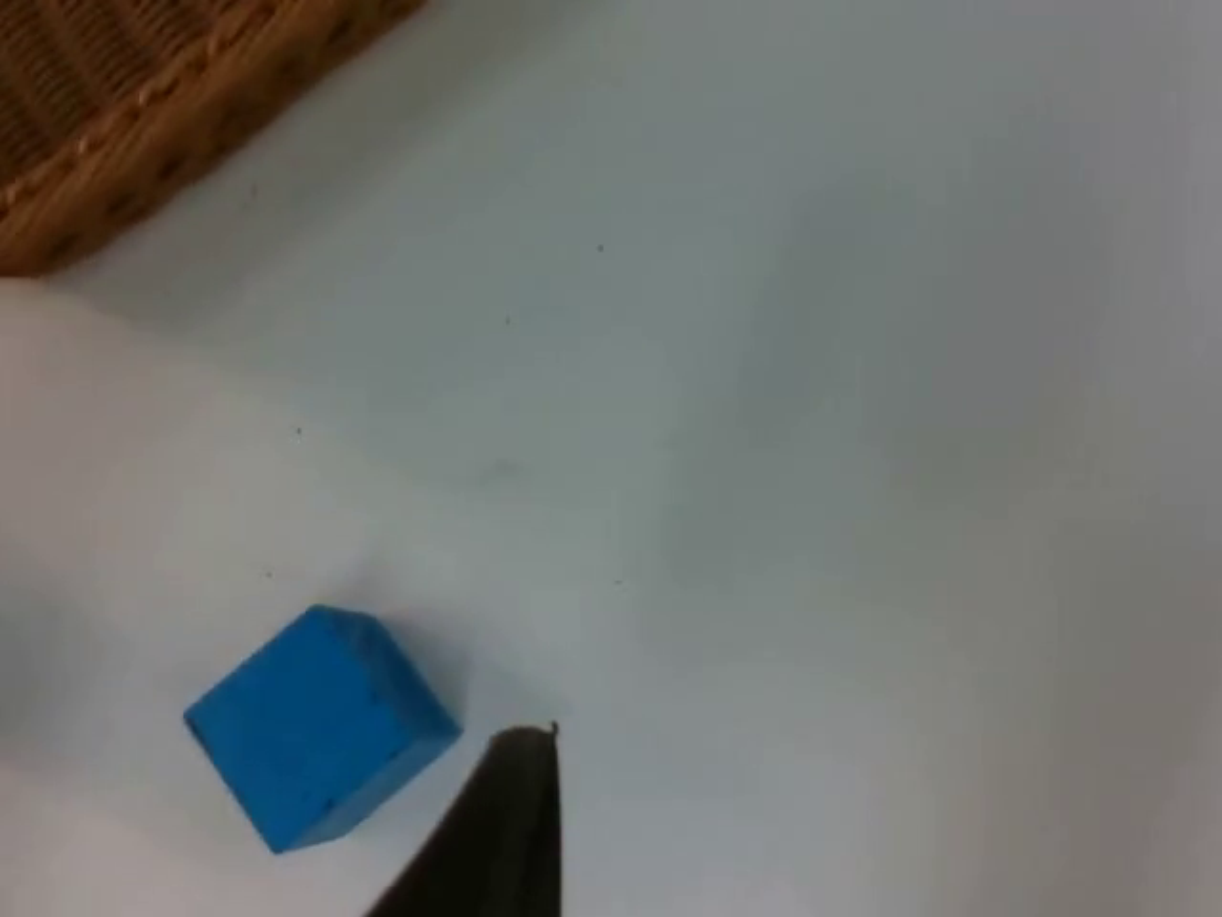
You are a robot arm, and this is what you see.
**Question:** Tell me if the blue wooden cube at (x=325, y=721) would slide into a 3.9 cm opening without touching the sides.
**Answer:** no

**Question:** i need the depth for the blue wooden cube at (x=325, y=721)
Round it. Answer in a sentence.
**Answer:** Its depth is about 32 cm.

